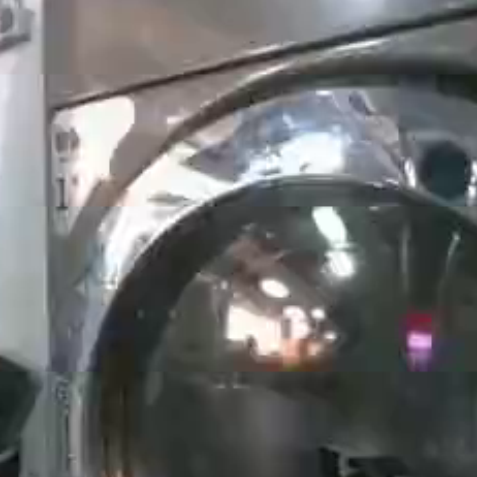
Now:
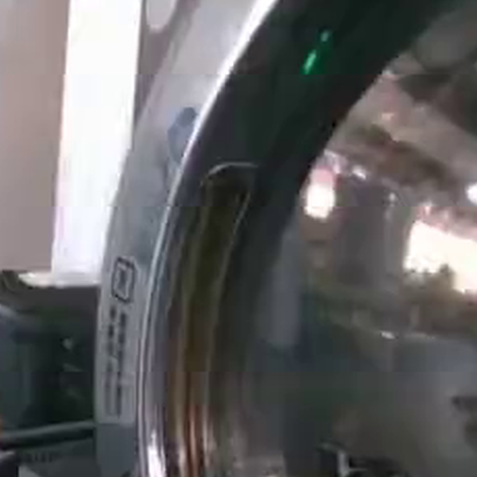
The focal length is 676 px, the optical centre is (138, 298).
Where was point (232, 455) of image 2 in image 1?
out of view
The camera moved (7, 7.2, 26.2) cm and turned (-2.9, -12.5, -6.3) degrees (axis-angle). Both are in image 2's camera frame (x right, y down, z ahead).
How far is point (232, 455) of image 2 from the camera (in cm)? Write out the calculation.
Match in image 1: out of view, so can't triangulate
Depth by eye ≈ 36.4 cm
